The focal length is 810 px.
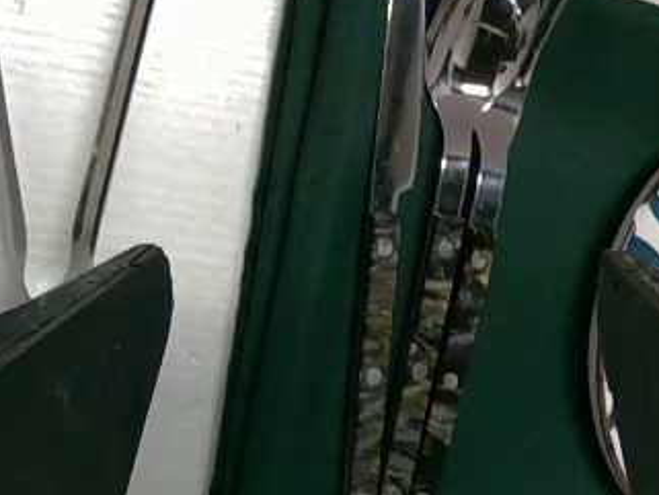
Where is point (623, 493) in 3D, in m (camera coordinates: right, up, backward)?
(0.129, -0.108, -0.352)

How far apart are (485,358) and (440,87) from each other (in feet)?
0.351

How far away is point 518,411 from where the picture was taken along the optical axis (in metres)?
0.324

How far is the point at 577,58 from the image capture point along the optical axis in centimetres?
30.5

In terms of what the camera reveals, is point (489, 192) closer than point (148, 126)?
No

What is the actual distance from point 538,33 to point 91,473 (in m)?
0.233

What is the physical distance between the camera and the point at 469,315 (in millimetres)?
298

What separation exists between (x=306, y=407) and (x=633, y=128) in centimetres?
17.4

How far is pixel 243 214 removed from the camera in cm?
27.7

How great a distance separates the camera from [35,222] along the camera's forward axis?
0.827 ft

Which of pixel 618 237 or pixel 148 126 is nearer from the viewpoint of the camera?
pixel 148 126

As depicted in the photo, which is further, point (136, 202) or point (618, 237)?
point (618, 237)

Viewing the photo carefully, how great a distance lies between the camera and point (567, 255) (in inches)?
12.65

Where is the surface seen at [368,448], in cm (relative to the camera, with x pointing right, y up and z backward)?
(1.4, -7.1, -29.2)

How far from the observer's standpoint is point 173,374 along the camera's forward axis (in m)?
0.276

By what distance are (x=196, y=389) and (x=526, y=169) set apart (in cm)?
14.5

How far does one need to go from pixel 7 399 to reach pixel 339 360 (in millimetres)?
193

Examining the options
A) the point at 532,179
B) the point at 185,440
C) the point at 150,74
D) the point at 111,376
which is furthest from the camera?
the point at 532,179

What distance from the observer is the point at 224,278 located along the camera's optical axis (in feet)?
0.910

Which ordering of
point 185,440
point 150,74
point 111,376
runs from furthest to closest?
point 185,440 > point 150,74 > point 111,376

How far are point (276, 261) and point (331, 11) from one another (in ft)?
0.278

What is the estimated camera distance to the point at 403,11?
10.67 inches

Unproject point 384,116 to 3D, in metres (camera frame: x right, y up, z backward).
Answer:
(0.019, 0.045, -0.276)
